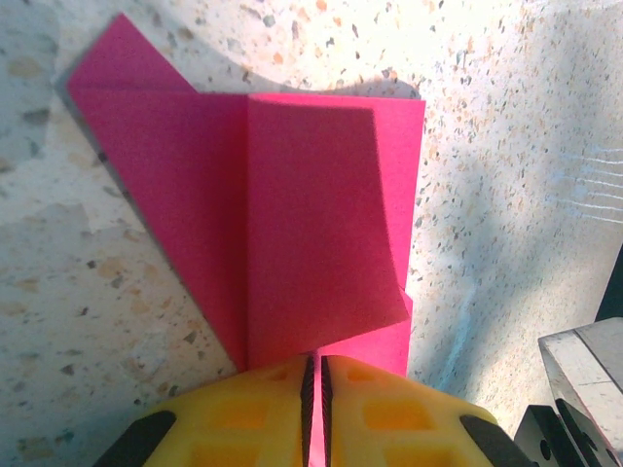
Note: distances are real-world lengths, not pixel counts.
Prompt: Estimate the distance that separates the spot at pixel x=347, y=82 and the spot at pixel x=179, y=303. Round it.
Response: Roughly 5 cm.

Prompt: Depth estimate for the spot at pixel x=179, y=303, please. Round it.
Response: Roughly 7 cm.

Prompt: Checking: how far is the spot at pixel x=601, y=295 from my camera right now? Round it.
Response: Roughly 51 cm.

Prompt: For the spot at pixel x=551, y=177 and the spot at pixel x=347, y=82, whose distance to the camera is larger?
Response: The spot at pixel x=551, y=177.

